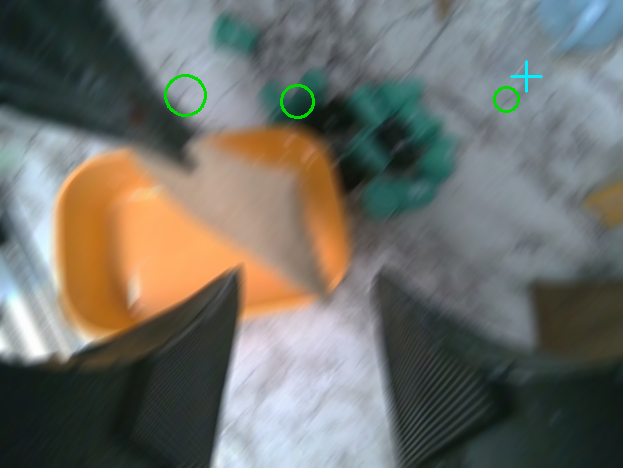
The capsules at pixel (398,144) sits 38.3 cm from the camera.
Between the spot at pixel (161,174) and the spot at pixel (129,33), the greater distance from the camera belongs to the spot at pixel (129,33).
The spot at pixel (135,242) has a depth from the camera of 38.4 cm.
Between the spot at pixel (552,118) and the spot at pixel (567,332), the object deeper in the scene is the spot at pixel (552,118).
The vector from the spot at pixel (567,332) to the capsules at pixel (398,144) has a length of 23.0 cm.
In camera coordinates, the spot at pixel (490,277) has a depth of 38.3 cm.
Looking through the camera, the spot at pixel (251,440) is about 34.5 cm away.
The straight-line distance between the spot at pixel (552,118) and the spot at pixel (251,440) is 46.2 cm.
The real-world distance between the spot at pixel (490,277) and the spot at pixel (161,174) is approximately 32.8 cm.
